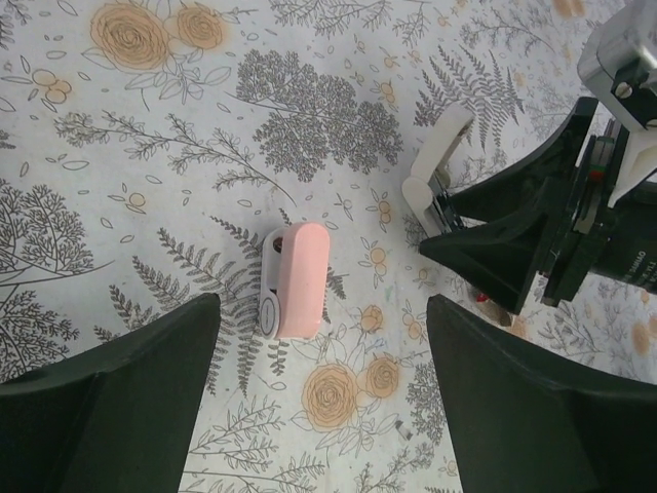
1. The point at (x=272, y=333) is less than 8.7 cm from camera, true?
No.
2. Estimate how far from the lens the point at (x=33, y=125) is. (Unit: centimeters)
About 19.0 cm from the camera.
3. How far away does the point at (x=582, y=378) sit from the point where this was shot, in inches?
Around 2.9 in.
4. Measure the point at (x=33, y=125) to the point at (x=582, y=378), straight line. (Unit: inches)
About 9.4 in.
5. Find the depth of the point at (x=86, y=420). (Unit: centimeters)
Around 6.9 cm.
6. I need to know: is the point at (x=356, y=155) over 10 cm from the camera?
Yes.
